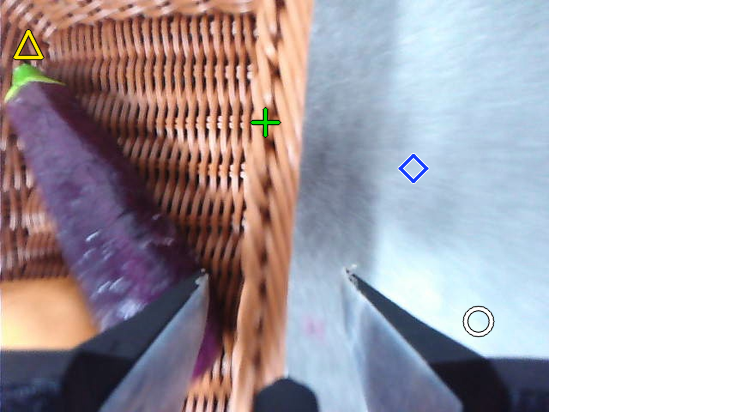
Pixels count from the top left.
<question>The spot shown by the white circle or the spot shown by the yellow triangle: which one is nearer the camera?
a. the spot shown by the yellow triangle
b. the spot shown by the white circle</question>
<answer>b</answer>
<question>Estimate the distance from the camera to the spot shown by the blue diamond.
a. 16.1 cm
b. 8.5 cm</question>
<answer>a</answer>
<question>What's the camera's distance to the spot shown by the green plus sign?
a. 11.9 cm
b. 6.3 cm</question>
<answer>a</answer>
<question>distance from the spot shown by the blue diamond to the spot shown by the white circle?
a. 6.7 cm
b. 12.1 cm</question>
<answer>a</answer>
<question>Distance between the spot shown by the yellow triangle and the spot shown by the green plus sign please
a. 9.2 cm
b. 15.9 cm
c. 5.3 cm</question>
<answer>b</answer>
